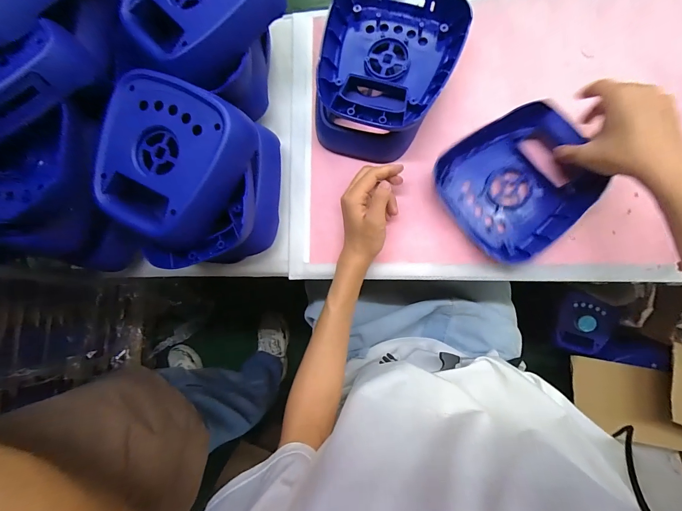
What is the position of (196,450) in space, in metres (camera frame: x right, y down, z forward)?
(-0.231, 0.314, 0.503)

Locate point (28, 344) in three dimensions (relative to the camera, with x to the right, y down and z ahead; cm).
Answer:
(-89.2, 25.5, 89.4)

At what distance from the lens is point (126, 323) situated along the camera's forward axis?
1.215 metres

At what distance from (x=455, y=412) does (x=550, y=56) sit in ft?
1.623

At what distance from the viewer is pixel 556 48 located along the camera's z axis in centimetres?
42.9

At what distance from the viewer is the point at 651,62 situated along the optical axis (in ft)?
1.347

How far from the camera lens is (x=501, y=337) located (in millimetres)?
533

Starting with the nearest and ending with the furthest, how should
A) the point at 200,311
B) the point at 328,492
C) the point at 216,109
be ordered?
1. the point at 328,492
2. the point at 216,109
3. the point at 200,311

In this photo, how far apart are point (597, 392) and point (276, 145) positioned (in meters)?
0.984

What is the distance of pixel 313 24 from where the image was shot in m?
0.479

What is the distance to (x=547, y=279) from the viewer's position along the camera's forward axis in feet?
1.354

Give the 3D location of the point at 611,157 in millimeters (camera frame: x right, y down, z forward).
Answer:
(276, -101, 319)

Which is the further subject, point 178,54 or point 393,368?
point 393,368

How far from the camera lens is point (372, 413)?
353 millimetres

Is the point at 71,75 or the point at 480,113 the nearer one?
the point at 71,75

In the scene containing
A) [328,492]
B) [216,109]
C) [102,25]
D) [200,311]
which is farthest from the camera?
[200,311]

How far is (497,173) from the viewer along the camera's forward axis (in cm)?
41.6

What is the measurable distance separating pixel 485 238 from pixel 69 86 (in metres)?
0.519

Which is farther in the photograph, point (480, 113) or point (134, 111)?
point (480, 113)

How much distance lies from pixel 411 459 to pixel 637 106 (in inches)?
16.00

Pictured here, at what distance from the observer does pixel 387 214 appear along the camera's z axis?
16.71 inches

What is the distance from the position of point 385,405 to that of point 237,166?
0.322m

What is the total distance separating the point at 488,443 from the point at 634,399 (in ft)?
2.417
